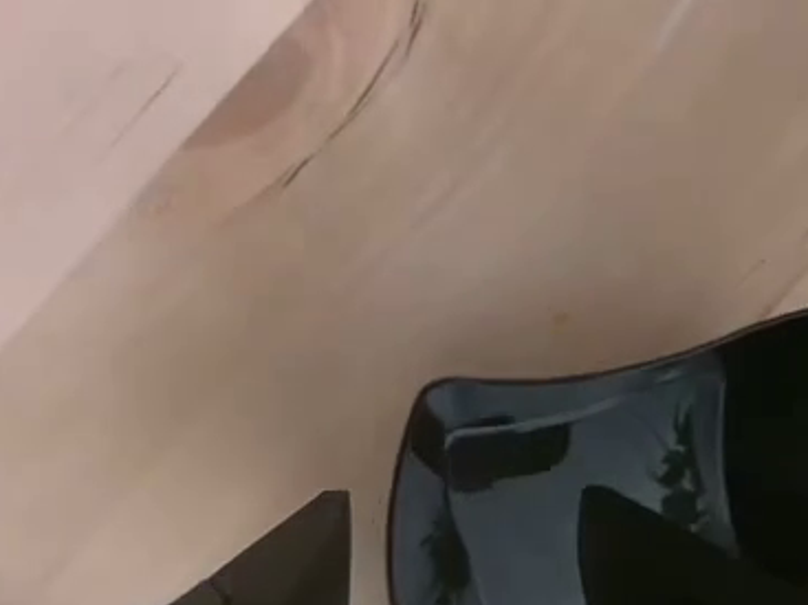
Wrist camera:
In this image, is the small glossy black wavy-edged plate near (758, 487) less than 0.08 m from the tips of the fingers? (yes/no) yes
